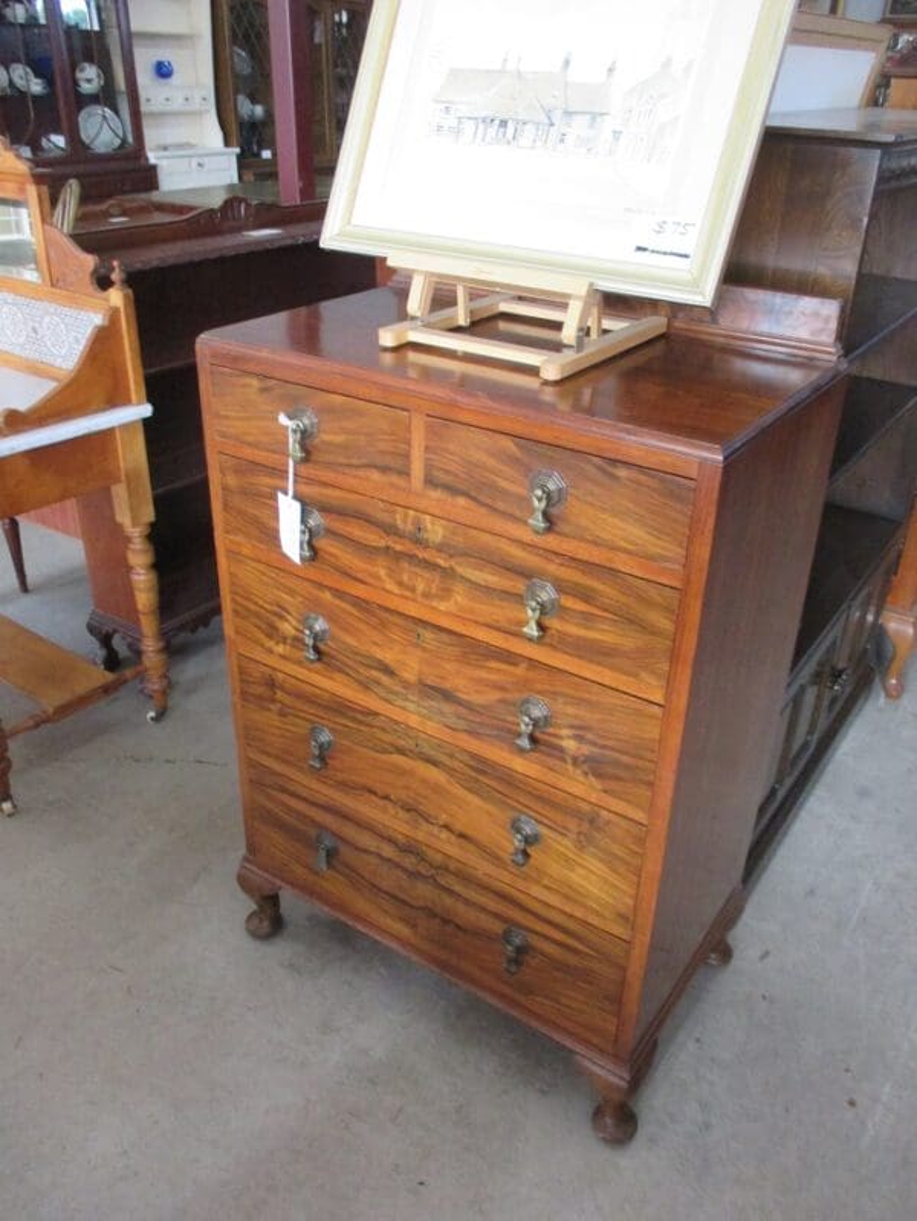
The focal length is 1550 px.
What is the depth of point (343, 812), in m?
2.062
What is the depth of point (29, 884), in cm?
240.4
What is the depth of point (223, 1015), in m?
2.166
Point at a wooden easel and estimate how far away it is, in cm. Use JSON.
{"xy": [520, 303], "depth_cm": 191.3}
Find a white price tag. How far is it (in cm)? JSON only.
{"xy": [291, 526], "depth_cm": 185.7}
